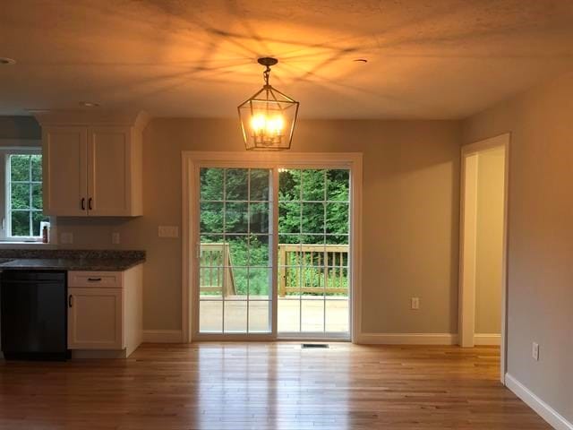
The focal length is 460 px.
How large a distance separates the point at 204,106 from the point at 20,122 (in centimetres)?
213

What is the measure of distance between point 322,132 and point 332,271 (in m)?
1.49

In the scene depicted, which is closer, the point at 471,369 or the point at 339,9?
the point at 339,9

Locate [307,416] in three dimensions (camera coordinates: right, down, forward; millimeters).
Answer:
(144, 1375, 3150)

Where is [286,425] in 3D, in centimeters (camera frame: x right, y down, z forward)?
(0, 138, 302)

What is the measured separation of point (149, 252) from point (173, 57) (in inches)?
102

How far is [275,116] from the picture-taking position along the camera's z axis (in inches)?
101

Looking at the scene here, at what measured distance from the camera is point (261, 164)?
15.8 ft

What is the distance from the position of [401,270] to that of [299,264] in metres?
1.07

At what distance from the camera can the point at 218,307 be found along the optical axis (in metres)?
4.95

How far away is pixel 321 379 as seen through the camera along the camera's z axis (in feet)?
12.5

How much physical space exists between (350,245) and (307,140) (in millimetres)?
1191

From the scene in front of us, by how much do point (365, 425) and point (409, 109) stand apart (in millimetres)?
2716

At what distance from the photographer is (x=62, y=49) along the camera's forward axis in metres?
2.59

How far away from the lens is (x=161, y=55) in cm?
269

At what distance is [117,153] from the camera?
445 cm

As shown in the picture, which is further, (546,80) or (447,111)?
(447,111)

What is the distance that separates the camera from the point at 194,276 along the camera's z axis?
16.1 feet

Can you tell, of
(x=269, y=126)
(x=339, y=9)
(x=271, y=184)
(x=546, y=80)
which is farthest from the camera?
(x=271, y=184)

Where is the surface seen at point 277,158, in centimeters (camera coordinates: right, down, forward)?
(-10, -59, 479)

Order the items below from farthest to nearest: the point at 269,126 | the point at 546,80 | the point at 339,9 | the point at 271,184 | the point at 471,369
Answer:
the point at 271,184 > the point at 471,369 > the point at 546,80 > the point at 269,126 > the point at 339,9

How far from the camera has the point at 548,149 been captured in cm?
319

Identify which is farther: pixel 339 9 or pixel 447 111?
pixel 447 111
